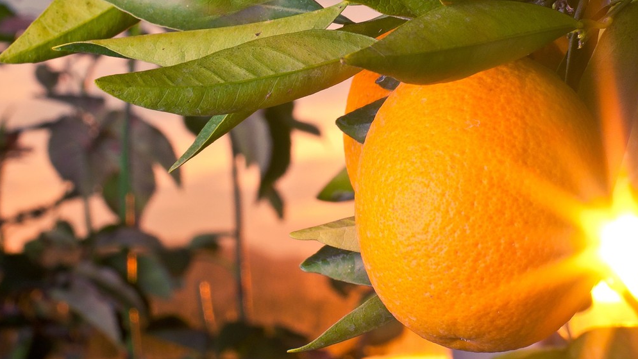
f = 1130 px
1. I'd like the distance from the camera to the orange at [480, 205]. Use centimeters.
30.3 cm
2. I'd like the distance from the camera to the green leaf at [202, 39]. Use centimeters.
34.7 cm
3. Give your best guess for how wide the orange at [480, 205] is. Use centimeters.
7.7 cm
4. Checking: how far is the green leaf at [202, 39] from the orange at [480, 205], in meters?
0.101 m
